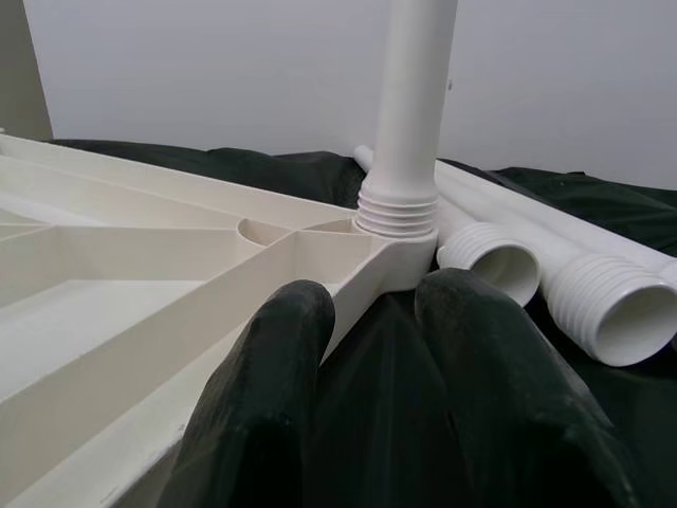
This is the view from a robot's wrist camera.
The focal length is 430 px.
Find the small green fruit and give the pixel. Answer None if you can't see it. None
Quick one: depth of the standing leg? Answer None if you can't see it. roughly 23.4 cm
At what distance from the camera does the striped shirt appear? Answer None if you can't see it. None
